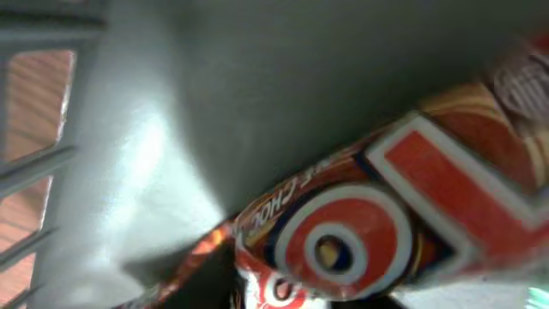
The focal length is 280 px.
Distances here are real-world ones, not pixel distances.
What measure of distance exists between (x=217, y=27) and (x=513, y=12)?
68mm

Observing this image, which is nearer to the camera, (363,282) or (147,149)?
(363,282)

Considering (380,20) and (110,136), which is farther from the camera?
(110,136)

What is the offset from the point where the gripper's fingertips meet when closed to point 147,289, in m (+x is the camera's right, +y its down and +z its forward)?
(-0.058, 0.027, 0.030)

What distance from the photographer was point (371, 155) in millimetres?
70

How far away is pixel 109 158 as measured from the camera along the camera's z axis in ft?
0.305

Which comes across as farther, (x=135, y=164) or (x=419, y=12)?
(x=135, y=164)

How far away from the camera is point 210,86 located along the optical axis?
0.254ft

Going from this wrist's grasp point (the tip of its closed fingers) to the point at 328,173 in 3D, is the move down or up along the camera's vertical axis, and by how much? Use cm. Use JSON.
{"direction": "up", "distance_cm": 2.9}

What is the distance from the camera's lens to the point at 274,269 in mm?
73

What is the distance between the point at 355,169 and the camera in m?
0.070

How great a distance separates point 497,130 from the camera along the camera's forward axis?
63mm

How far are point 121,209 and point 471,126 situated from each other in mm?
114

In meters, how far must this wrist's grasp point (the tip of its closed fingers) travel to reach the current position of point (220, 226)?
0.022

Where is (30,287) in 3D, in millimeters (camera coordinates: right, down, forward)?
(-114, 61, 128)

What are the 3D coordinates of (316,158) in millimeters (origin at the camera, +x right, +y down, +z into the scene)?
(12, 1, 83)

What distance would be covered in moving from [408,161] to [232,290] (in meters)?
0.059

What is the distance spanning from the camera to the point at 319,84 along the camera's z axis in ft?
0.242

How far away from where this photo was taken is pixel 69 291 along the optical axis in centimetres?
13.0

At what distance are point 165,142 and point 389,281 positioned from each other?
0.240 feet

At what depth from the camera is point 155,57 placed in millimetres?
76

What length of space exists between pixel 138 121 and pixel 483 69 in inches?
3.74

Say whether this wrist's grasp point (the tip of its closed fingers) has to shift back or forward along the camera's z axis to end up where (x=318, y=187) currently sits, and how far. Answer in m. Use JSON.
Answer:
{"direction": "back", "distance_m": 0.023}

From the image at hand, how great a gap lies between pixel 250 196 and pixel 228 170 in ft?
0.038

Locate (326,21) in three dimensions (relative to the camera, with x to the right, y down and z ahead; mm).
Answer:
(12, -32, 67)
